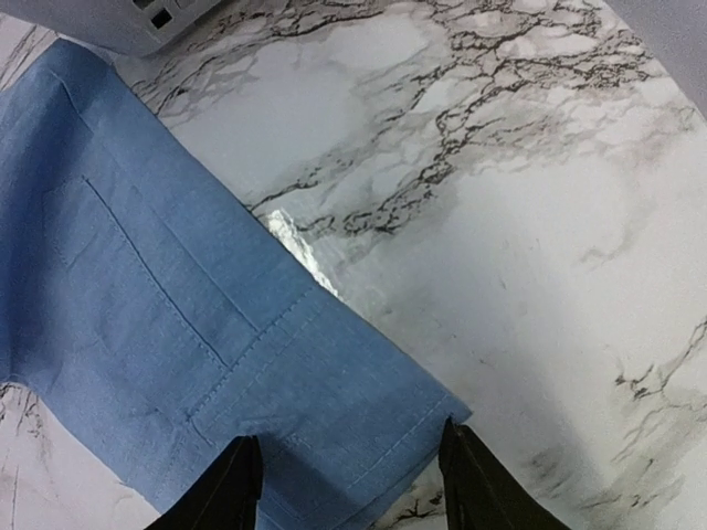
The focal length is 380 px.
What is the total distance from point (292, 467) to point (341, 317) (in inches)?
1.87

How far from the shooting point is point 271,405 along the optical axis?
0.103 metres

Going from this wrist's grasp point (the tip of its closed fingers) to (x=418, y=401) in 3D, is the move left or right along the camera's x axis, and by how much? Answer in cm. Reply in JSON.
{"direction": "right", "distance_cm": 1.9}

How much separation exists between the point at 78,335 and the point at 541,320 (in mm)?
154

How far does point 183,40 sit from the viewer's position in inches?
4.82

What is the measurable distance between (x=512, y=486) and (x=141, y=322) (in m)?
0.114

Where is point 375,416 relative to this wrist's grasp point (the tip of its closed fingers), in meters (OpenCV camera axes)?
(0.007, -0.009, 0.006)

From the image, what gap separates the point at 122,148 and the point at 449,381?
13.6 cm

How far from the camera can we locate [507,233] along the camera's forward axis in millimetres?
99

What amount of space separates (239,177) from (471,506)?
4.42 inches

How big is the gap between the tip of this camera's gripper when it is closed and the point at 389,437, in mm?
13

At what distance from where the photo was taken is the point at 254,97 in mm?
115

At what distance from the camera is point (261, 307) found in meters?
0.107

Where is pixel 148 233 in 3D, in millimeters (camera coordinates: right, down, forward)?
(-65, -9, 115)

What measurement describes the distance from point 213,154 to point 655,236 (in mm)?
144

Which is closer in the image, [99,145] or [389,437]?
[389,437]

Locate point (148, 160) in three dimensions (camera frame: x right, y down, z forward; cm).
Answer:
(-6.9, -3.6, 11.8)

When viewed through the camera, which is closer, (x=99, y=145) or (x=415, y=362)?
(x=415, y=362)

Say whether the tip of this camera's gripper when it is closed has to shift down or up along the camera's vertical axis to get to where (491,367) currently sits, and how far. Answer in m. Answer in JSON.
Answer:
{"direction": "up", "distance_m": 0.023}

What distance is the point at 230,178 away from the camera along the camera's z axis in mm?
113

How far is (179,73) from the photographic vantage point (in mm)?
121

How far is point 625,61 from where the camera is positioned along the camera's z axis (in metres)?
0.097

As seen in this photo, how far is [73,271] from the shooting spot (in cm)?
11.7

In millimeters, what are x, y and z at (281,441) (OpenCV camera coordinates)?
(-18, 52, 101)
